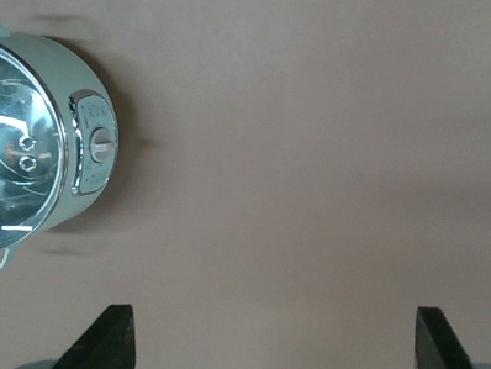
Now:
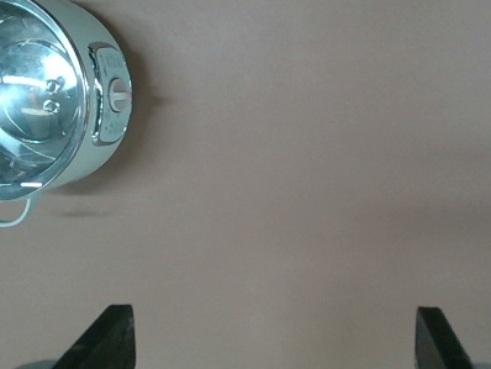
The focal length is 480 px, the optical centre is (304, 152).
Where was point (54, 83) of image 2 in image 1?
[39, 125]
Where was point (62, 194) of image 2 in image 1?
[47, 233]
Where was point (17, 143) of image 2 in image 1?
[3, 184]
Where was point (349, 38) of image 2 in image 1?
[344, 88]
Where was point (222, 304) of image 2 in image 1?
[206, 348]
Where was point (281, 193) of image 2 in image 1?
[269, 242]
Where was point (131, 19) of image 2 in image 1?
[119, 59]
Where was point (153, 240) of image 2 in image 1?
[138, 281]
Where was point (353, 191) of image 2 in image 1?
[343, 244]
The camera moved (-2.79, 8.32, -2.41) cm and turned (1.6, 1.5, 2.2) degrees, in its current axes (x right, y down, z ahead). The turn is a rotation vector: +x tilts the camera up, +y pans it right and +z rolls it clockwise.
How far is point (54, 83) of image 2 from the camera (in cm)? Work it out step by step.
Match in image 1: (39, 125)
Lens distortion: small
Without the rotation = (39, 125) rotated by (-1.6, -1.5, -2.2) degrees = (22, 149)
Parallax in y = 149 - 83 = 66 px
Pixels from centre = 149 - 152 = -3 px
Depth = (focal length · move down - pixels from centre · move ahead) / parallax = (480 · 8.32 - (-3) · (-2.41)) / 66 = (3993.6 - 7.23) / 66 = 3986.37 / 66 = 60.4 cm
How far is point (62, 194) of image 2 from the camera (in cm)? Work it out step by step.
Match in image 1: (47, 233)
Lens distortion: small
Without the rotation = (47, 233) rotated by (-1.6, -1.5, -2.2) degrees = (33, 258)
Parallax in y = 258 - 194 = 64 px
Pixels from centre = 258 - 152 = 106 px
Depth = (focal length · move down - pixels from centre · move ahead) / parallax = (480 · 8.32 - 106 · (-2.41)) / 64 = (3993.6 - (-255.46)) / 64 = 4249.06 / 64 = 66.4 cm
